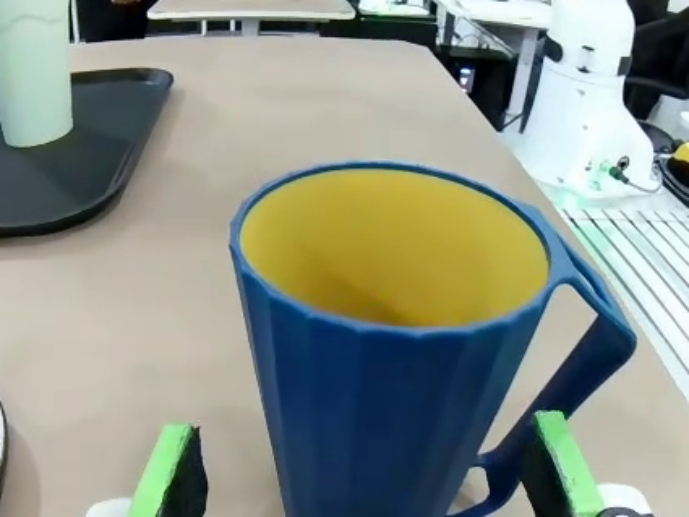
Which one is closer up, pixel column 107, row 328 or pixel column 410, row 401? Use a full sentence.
For pixel column 107, row 328 versus pixel column 410, row 401, closer to the camera is pixel column 410, row 401.
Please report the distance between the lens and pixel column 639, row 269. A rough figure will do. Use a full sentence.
The depth of pixel column 639, row 269 is 24 inches.
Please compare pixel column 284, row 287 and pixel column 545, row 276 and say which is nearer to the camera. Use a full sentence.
In the comparison between pixel column 284, row 287 and pixel column 545, row 276, the closer to the camera is pixel column 545, row 276.
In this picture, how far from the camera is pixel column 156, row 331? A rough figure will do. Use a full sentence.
The estimated depth of pixel column 156, row 331 from the camera is 11 inches.
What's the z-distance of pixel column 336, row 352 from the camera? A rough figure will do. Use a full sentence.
As far as I can tell, pixel column 336, row 352 is 4 inches from the camera.
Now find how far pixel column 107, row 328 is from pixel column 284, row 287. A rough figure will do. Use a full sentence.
The distance separating pixel column 284, row 287 and pixel column 107, row 328 is roughly 6 inches.
